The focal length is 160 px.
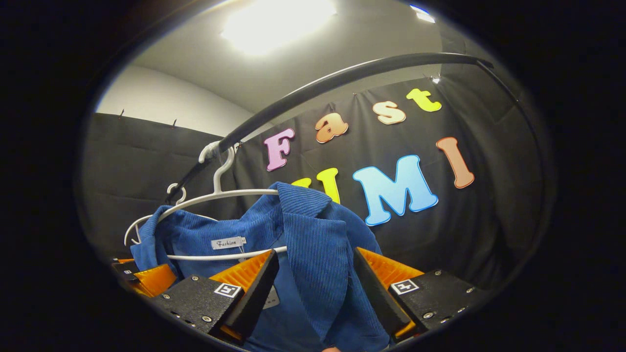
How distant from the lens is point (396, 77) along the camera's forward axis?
1.812 m

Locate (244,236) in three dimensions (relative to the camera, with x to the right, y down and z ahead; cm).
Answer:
(-9.7, 9.1, 19.2)

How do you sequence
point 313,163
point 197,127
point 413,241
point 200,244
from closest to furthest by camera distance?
1. point 200,244
2. point 413,241
3. point 313,163
4. point 197,127

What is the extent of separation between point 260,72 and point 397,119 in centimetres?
204.5

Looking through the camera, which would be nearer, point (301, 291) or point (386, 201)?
point (301, 291)

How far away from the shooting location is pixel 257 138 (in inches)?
48.02

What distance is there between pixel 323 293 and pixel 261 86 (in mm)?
2685

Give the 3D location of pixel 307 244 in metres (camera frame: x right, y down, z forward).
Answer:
(-0.007, 0.083, 0.163)

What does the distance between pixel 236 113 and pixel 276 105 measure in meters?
2.804

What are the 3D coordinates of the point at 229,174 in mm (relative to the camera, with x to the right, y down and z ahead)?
(-677, -43, 1131)

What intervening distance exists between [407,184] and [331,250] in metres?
0.627

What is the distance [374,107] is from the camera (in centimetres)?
85.8

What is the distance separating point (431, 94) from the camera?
2.220 feet

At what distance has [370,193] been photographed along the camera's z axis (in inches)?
27.76

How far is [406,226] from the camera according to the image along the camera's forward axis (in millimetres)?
581

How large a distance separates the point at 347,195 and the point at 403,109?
0.691m

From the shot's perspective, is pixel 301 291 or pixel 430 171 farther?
pixel 430 171

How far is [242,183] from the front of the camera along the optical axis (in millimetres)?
1090

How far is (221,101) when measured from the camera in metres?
2.003

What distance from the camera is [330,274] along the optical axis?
0.488ft

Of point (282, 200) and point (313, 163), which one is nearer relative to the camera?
point (282, 200)

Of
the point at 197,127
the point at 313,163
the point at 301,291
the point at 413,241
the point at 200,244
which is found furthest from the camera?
the point at 197,127

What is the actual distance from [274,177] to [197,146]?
2.415 feet
